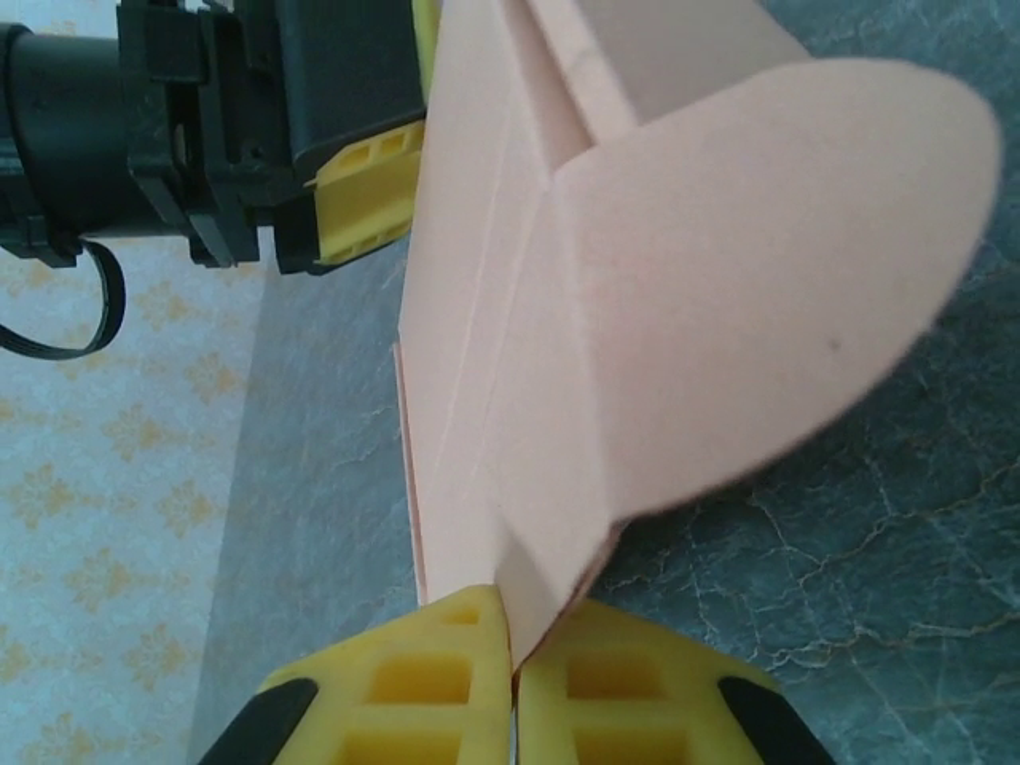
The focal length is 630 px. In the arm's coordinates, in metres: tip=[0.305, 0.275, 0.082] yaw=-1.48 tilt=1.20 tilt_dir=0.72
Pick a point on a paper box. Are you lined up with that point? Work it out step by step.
Paper box: pixel (717, 287)
Where the gripper would land if it went straight down: (790, 617)
Error right in the image: about 0.054 m (measured in the arm's xy plane; from this camera angle, the point appears left of the landing spot)
Error up in the image: about 0.023 m
Image right, in the arm's axes = (cos(yaw), sin(yaw)) = (cos(-1.48), sin(-1.48)) = (0.091, -0.996)
Image up, in the arm's axes = (-sin(yaw), cos(yaw)) = (0.996, 0.091)
Move = error right * image right + error up * image up = 0.054 * (0.091, -0.996) + 0.023 * (0.996, 0.091) = (0.028, -0.052) m
Target = tip + move = (0.305, 0.275) + (0.028, -0.052) = (0.333, 0.223) m
Distance to move = sqrt(0.028^2 + (-0.052)^2) = 0.059 m
Lined up (within 0.02 m)? 0.059 >= 0.02, so no
